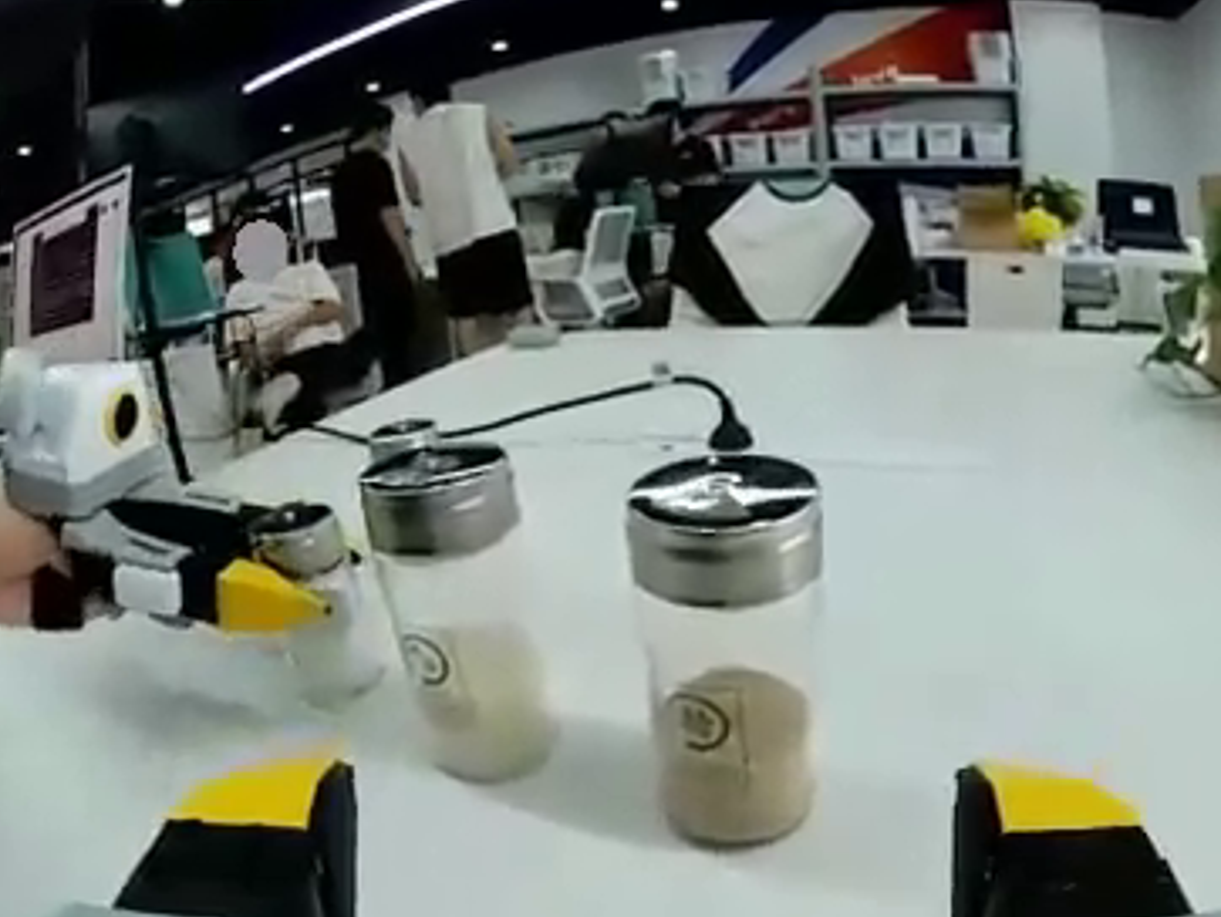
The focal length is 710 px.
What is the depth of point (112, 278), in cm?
61.3
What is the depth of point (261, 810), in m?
0.081
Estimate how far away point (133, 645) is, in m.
0.345
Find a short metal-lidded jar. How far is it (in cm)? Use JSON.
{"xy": [723, 530], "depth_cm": 17.2}
